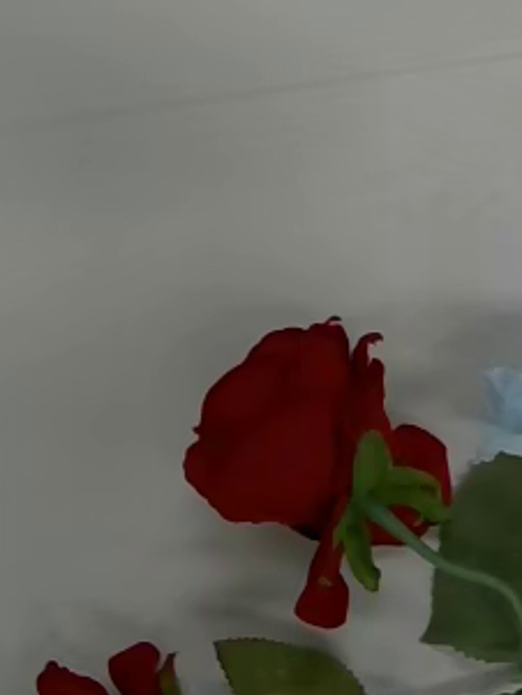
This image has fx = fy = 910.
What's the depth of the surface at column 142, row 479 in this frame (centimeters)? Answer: 38.1
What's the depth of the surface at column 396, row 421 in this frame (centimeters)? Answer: 37.0
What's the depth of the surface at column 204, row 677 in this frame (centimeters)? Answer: 36.2
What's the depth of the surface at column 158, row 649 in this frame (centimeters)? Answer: 36.6
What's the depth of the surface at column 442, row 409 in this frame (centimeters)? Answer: 36.7
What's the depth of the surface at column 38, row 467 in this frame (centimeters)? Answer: 38.9
